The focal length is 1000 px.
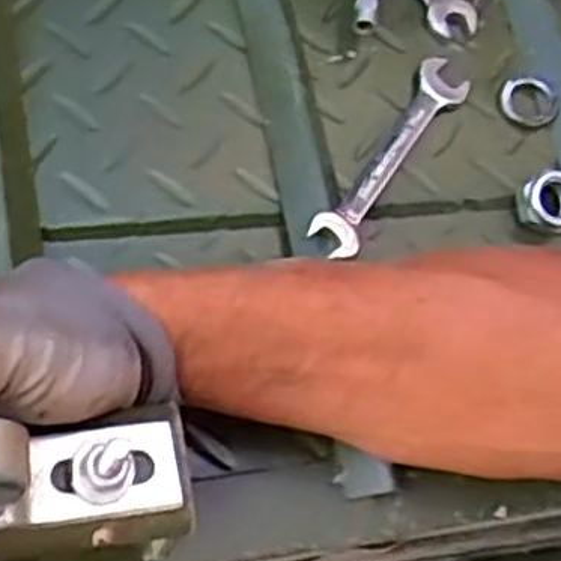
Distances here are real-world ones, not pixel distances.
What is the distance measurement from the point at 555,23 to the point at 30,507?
399 millimetres

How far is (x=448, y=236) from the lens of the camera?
49.9cm

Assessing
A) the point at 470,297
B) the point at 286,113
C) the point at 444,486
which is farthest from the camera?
the point at 286,113

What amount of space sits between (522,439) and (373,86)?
0.199m

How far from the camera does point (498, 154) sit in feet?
1.695

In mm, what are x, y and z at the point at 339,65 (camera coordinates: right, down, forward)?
(30, -111, 512)

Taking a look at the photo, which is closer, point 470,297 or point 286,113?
point 470,297

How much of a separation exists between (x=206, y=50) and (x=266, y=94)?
38 millimetres

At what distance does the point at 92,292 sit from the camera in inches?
13.36

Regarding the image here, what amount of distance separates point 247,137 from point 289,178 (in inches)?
1.16

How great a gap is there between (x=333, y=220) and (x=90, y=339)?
17.1 centimetres

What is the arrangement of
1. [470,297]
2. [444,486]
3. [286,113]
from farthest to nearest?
[286,113] > [444,486] > [470,297]

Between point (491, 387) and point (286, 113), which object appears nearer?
point (491, 387)

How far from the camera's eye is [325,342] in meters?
0.377

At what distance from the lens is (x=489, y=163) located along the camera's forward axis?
1.689ft

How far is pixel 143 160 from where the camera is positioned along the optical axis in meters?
0.467

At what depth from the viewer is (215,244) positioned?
46.6 centimetres

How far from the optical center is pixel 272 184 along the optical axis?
47.8cm

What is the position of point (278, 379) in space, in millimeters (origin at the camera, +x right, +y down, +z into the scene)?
(-1, 37, 380)

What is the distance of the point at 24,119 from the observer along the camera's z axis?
1.487 ft

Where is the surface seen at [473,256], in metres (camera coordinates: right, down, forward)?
(0.077, -0.010, 0.412)

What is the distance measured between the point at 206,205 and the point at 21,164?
0.287 ft

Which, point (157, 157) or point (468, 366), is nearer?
point (468, 366)
